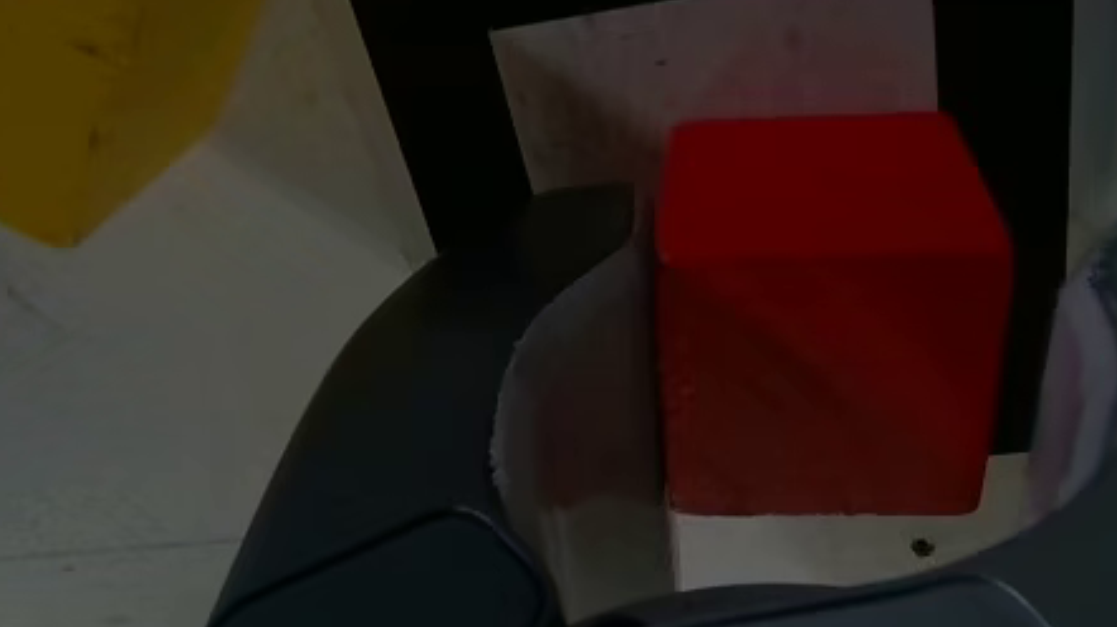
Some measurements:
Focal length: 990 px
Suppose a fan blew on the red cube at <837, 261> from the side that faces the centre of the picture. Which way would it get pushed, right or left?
Right.

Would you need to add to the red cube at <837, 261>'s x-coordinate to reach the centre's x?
No.

